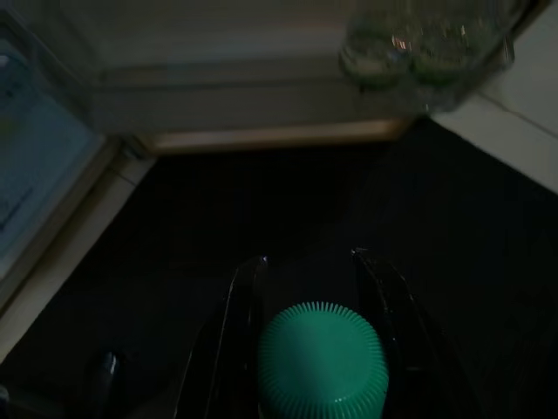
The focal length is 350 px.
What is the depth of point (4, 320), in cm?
63.4
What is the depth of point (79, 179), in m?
0.612
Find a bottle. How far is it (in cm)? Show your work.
Position in the image: (322, 357)
Endpoints: (258, 360), (385, 360)
Size in pixels = 385 − 258 = 127 px
Real size ≈ 2.6 cm
Distance = focal length × real size / size in pixels = 350 × 2.6 / 127 = 7.2 cm
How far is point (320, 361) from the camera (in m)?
0.068
